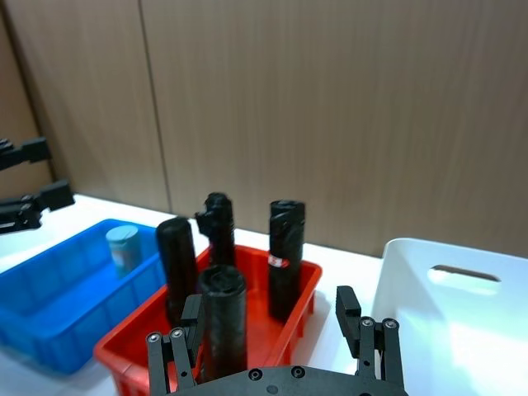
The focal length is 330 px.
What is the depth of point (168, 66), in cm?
62.0
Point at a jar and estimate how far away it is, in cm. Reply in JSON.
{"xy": [124, 247], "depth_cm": 50.3}
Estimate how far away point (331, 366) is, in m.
0.384
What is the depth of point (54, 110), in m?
0.791
